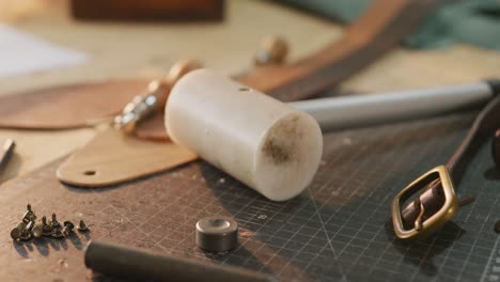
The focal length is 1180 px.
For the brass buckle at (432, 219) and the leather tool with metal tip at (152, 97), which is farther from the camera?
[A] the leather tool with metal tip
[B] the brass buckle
[A]
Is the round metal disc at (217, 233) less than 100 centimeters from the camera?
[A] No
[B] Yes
[B]
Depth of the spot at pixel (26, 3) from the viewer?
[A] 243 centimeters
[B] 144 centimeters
[B]
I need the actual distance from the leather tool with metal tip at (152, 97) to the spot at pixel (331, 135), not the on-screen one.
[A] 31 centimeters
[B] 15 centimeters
[B]
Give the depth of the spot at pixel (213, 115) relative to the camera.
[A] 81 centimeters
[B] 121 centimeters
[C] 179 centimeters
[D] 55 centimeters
[A]
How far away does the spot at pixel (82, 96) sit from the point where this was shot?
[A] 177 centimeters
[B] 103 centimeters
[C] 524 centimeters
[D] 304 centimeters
[B]
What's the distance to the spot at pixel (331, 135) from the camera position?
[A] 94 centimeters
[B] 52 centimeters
[A]
